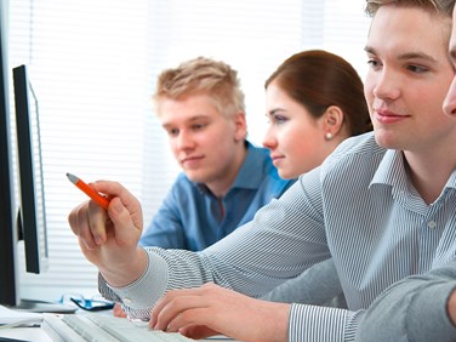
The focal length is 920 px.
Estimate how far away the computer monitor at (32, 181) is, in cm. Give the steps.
Edge pixels: (22, 63), (37, 273)
Real span ≈ 27.7 cm
Span in pixels = sqrt((37 - 22)^2 + (273 - 63)^2) = 211 px
Depth = focal length * real span / span in pixels = 920 * 27.7 / 211 = 120.8 cm
